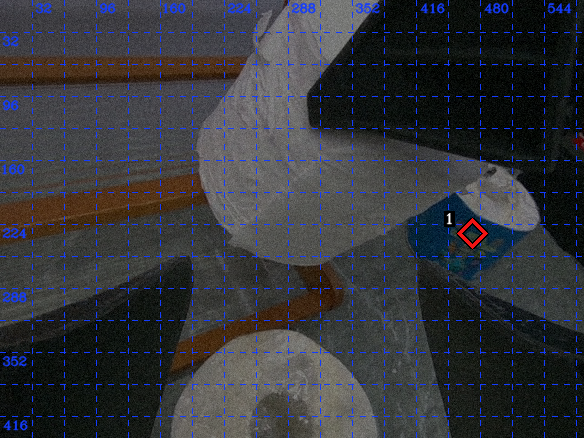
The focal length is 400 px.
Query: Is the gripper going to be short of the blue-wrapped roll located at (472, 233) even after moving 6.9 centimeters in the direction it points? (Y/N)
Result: Y
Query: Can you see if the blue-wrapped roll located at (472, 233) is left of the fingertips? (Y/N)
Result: N
